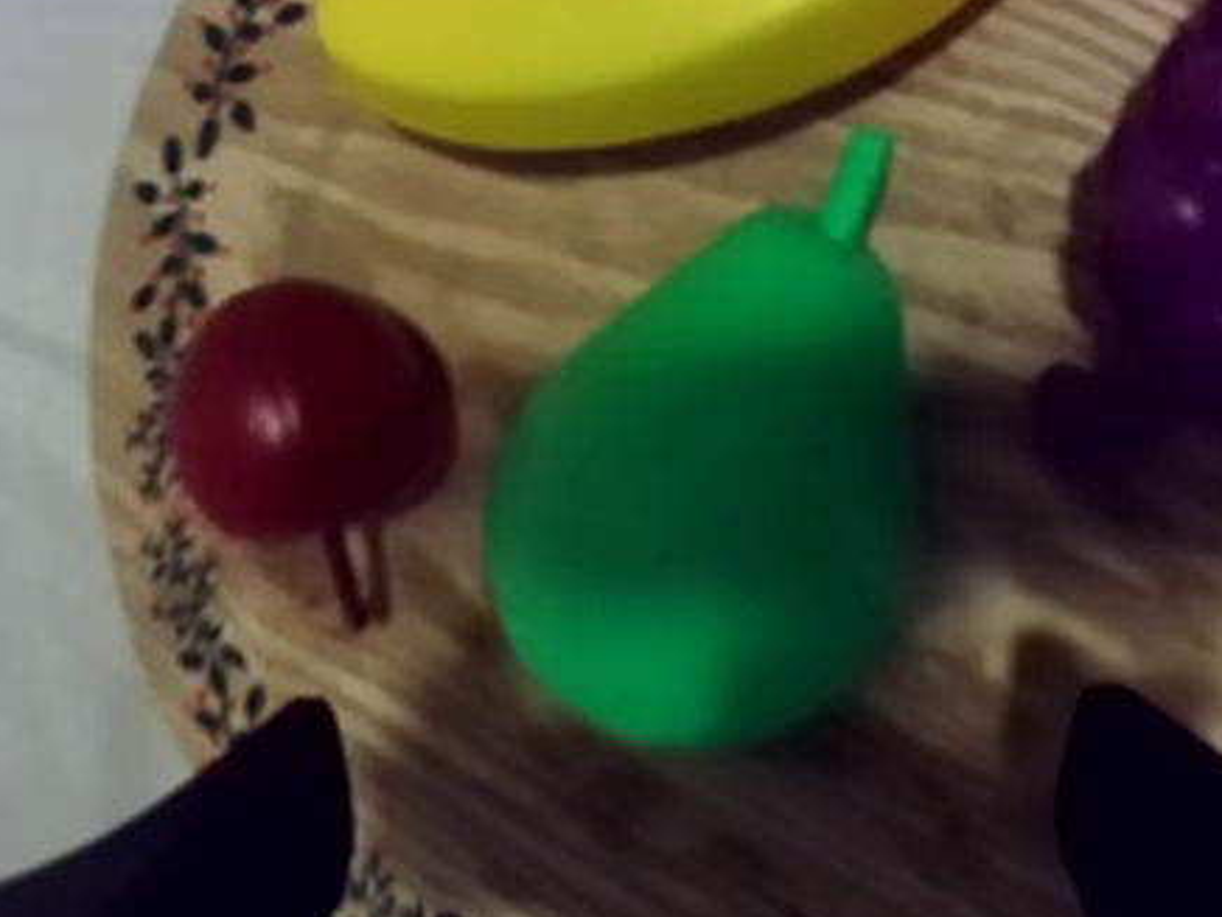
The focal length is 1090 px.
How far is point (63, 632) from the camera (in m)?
0.269
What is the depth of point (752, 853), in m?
0.213
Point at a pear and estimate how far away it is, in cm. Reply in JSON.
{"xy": [707, 500], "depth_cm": 14.3}
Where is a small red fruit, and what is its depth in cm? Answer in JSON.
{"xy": [306, 410], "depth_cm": 18.1}
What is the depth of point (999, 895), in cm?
20.0
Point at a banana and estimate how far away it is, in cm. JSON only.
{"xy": [623, 40], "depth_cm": 16.4}
